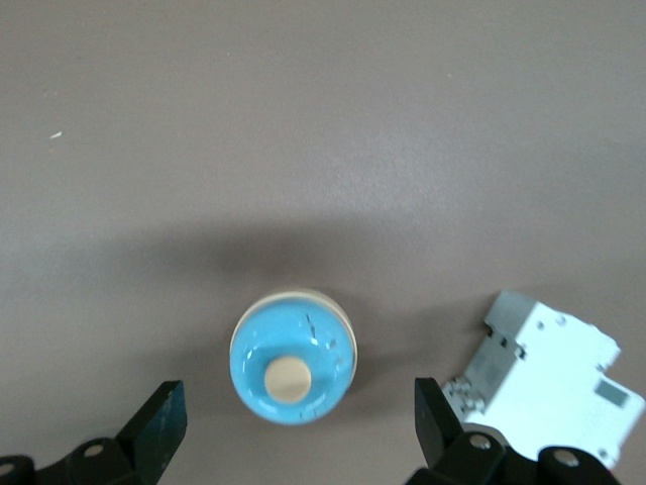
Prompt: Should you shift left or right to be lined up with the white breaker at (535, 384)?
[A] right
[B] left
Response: A

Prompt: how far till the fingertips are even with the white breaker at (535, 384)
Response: 0.007 m

